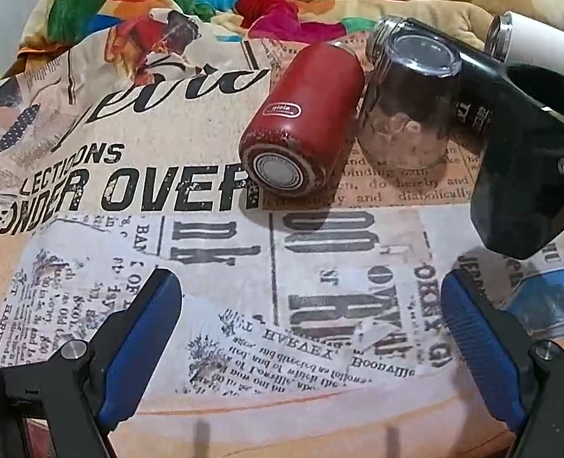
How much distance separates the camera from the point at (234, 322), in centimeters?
20.6 cm
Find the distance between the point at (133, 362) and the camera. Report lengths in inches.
3.3 in
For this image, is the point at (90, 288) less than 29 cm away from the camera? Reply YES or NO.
YES
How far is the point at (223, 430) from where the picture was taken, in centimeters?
17.3 cm
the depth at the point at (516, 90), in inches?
4.8 in
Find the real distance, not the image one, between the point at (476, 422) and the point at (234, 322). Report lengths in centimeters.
14.9 cm
